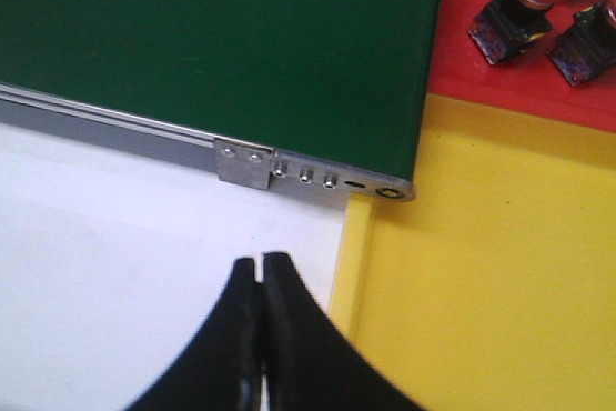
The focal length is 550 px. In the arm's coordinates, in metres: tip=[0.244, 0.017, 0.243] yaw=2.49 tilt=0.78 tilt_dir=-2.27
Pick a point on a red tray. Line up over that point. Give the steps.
Red tray: pixel (528, 84)
Where the gripper would land: (253, 361)
Offset right in the image ≈ 0.196 m
Offset up in the image ≈ 0.180 m
Image right, in the arm's axes = (cos(yaw), sin(yaw)) = (cos(2.49), sin(2.49)) = (-0.795, 0.606)
Image up, in the arm's axes = (-sin(yaw), cos(yaw)) = (-0.606, -0.795)
Move = offset right * image right + offset up * image up = 0.196 * (-0.795, 0.606) + 0.180 * (-0.606, -0.795) = (-0.265, -0.024) m
Target = tip + move = (0.244, 0.017) + (-0.265, -0.024) = (-0.021, -0.007) m
Distance to move = sqrt((-0.265)^2 + (-0.024)^2) = 0.266 m
Lined up before moving (within 0.02 m)? 0.266 >= 0.02, so no
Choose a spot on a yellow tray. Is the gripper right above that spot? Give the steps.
Yellow tray: pixel (476, 287)
Where the gripper would land: (253, 361)
Offset right in the image ≈ 0.137 m
Offset up in the image ≈ 0.041 m
Image right, in the arm's axes = (cos(yaw), sin(yaw)) = (cos(2.49), sin(2.49)) = (-0.795, 0.606)
Image up, in the arm's axes = (-sin(yaw), cos(yaw)) = (-0.606, -0.795)
Move = offset right * image right + offset up * image up = 0.137 * (-0.795, 0.606) + 0.041 * (-0.606, -0.795) = (-0.134, 0.050) m
Target = tip + move = (0.244, 0.017) + (-0.134, 0.050) = (0.110, 0.067) m
Distance to move = sqrt((-0.134)^2 + 0.050^2) = 0.143 m
Lined up (within 0.02 m)? 0.143 >= 0.02, so no
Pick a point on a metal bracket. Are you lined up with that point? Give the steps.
Metal bracket: pixel (242, 162)
Where the gripper would land: (253, 361)
Offset right in the image ≈ -0.006 m
Offset up in the image ≈ 0.105 m
Image right, in the arm's axes = (cos(yaw), sin(yaw)) = (cos(2.49), sin(2.49)) = (-0.795, 0.606)
Image up, in the arm's axes = (-sin(yaw), cos(yaw)) = (-0.606, -0.795)
Move = offset right * image right + offset up * image up = -0.006 * (-0.795, 0.606) + 0.105 * (-0.606, -0.795) = (-0.059, -0.087) m
Target = tip + move = (0.244, 0.017) + (-0.059, -0.087) = (0.185, -0.070) m
Distance to move = sqrt((-0.059)^2 + (-0.087)^2) = 0.105 m
Lined up (within 0.02 m)? 0.105 >= 0.02, so no
